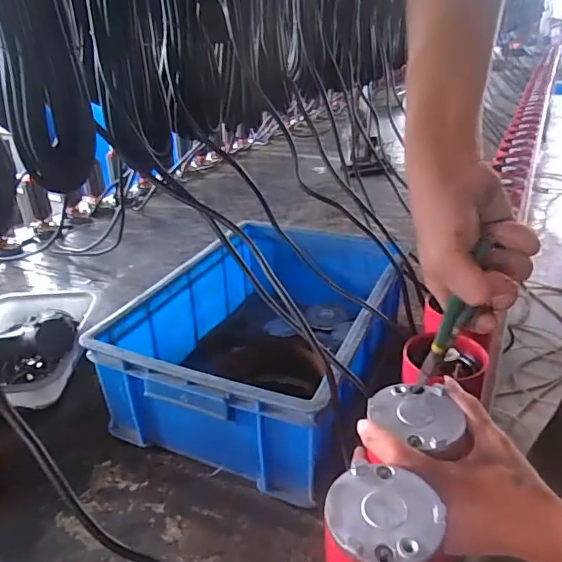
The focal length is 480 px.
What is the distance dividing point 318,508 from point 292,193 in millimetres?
1129

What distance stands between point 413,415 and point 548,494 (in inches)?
4.17

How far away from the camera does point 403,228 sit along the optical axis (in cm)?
122.8

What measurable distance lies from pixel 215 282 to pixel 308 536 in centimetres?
42.0

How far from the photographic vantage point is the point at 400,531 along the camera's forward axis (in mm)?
302

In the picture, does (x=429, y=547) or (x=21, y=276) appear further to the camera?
(x=21, y=276)

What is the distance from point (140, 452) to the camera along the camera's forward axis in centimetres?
59.8

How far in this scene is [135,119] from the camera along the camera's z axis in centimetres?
45.3

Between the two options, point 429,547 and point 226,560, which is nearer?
point 429,547

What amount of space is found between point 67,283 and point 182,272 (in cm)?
42.4

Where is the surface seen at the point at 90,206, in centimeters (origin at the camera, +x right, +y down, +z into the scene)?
(-53.5, -21.0, 135.9)

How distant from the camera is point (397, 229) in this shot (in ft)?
4.000

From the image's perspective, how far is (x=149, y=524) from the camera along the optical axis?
1.665 ft

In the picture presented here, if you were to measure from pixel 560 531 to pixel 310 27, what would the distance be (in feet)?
2.402

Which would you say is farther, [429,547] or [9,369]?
[9,369]

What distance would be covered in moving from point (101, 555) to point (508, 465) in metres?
0.386

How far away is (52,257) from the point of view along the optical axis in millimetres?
1097

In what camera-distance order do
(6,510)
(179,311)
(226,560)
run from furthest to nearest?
(179,311), (6,510), (226,560)

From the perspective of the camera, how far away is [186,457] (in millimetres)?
581

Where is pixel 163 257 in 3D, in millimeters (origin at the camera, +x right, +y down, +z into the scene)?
(-266, -52, 1089)

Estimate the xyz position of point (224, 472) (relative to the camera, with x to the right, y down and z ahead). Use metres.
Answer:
(-0.066, 0.221, 0.557)

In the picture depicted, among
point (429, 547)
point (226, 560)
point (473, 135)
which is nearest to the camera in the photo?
point (429, 547)

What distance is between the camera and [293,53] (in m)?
0.770
